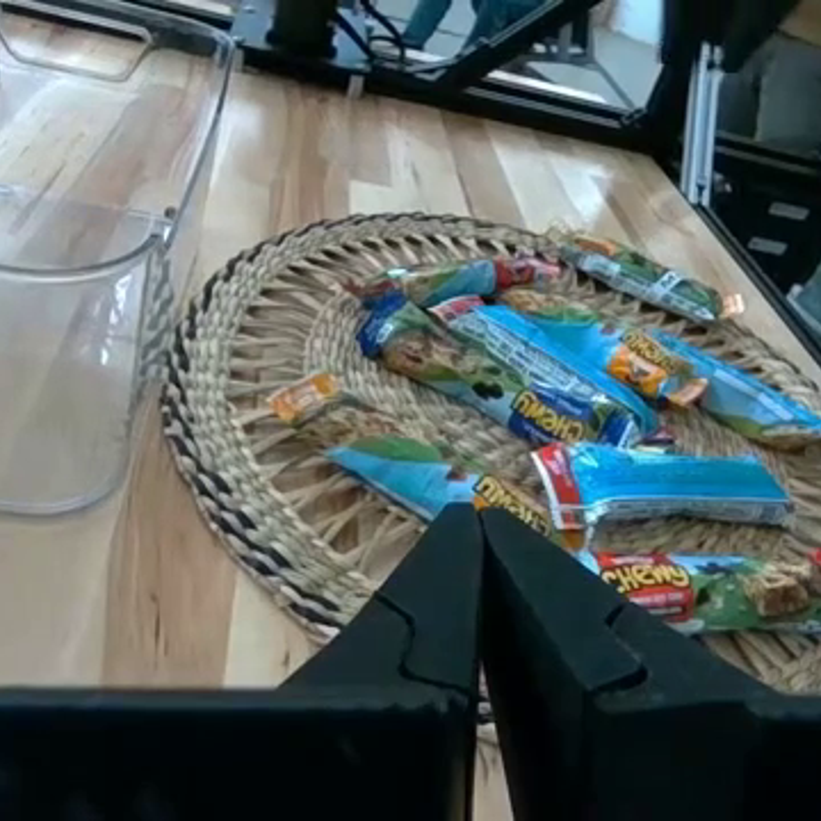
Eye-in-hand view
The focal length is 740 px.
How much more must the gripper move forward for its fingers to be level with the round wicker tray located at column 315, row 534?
0.128 m.
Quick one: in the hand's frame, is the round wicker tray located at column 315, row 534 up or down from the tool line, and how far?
Down 0.068 m.
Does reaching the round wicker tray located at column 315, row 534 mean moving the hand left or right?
Left.
